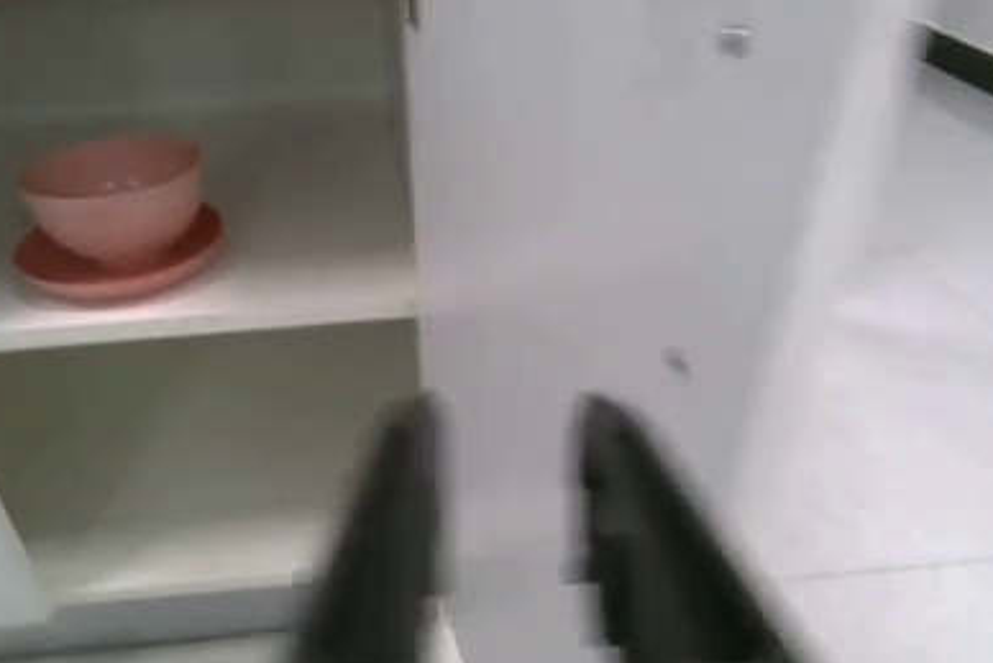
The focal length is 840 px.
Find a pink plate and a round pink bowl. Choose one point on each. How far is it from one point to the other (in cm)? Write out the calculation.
Pink plate: pixel (72, 280), depth ≈ 64.9 cm
Round pink bowl: pixel (134, 221), depth ≈ 63.6 cm
Offset in the image plane ≈ 6.8 cm
Depth offset = 64.9 - 63.6 = 1.3 cm
Straight-line distance = √(offset in the image plane² + depth offset²) = √(6.8² + 1.3²) = 6.9 cm
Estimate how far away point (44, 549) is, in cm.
83.8
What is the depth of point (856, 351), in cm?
124.5
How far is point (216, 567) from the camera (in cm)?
82.0
